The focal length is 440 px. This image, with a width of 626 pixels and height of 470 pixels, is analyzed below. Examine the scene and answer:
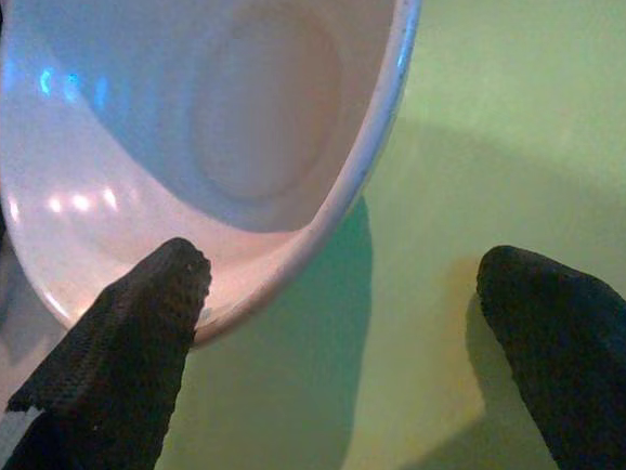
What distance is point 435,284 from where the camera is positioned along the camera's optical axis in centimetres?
11.6

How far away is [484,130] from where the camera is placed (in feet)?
0.413

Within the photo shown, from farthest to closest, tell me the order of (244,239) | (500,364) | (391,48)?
(244,239), (500,364), (391,48)

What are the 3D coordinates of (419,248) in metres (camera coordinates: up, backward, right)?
(-0.004, -0.123, 0.030)

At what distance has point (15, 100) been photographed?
0.151 metres

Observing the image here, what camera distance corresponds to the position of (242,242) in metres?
0.140

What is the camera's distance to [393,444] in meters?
0.108

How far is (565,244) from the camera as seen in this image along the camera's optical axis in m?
0.103

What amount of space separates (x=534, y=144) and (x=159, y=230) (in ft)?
0.388

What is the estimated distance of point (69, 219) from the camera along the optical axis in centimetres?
14.8

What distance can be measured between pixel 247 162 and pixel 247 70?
0.107ft

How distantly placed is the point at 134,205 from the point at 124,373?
0.100 m

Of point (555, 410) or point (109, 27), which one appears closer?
point (555, 410)

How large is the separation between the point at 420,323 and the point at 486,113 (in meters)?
0.064

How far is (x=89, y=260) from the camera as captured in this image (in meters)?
0.141

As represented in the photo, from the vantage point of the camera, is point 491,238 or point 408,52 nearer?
point 408,52

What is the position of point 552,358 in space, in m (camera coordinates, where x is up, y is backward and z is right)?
(-0.021, -0.075, 0.041)

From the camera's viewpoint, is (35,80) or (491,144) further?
(35,80)

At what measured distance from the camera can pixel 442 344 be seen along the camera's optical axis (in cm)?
10.9

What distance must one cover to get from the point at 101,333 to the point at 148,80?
0.396ft

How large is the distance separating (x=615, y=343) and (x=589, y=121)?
6.8 centimetres

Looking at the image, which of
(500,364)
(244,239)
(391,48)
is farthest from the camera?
(244,239)

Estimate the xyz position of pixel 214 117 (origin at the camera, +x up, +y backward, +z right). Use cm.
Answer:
(4.4, -16.3, -3.7)
